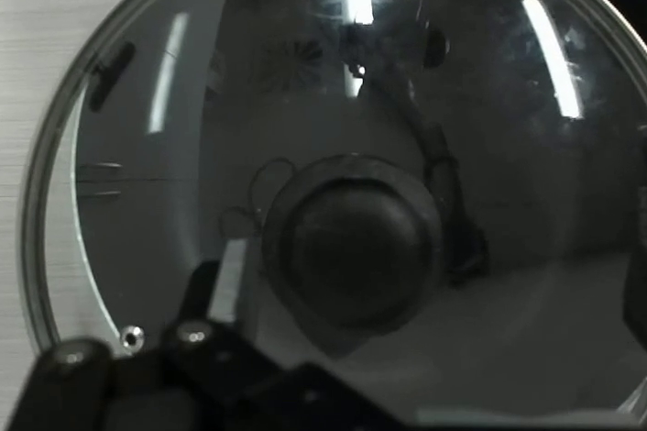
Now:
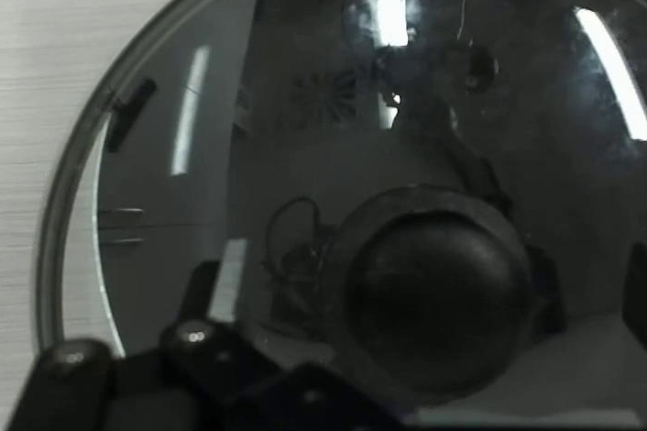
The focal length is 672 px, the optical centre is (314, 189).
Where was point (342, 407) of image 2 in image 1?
on the gripper
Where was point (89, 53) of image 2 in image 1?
[73, 19]
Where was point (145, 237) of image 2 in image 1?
[118, 191]
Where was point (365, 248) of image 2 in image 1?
[301, 204]
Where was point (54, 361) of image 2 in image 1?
on the gripper
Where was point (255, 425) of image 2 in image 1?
on the gripper
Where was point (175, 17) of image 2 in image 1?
out of view
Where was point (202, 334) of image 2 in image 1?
on the gripper
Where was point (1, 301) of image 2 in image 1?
out of view
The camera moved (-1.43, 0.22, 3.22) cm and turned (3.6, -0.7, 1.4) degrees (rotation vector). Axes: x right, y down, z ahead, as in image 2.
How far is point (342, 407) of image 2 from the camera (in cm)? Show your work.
Same point in image 1: it moves with the camera, so can't triangulate
Depth ≈ 9.1 cm
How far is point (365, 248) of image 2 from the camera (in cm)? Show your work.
Same point in image 1: (301, 204)
Lens distortion: small
Without the rotation = (301, 204) rotated by (-3.6, 0.7, -1.4) degrees = (310, 247)
Shift in x = 310 - 365 = -55 px
Pixels from centre = 310 - 314 = -4 px
Depth = (focal length × move right - pixels from centre × move ahead) / shift = (672 × (-1.43) - (-4) × 3.22) / (-55) = (-960.96 - (-12.88)) / (-55) = -948.08 / (-55) = 17.2 cm
